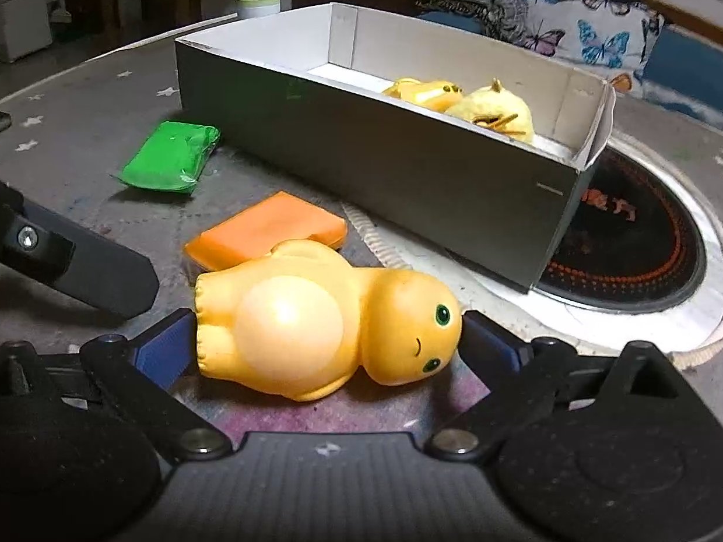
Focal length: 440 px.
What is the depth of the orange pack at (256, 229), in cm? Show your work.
Physical span ≈ 7.0 cm
Endpoints: (187, 243), (334, 215)
Apparent span = √((334 - 187)² + (243 - 215)²) = 150 px
Depth = focal length × physical span / apparent span = 440 × 7.0 / 150 = 20.5 cm
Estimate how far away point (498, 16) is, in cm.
136.7
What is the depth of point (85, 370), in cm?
7.6
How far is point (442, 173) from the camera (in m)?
0.20
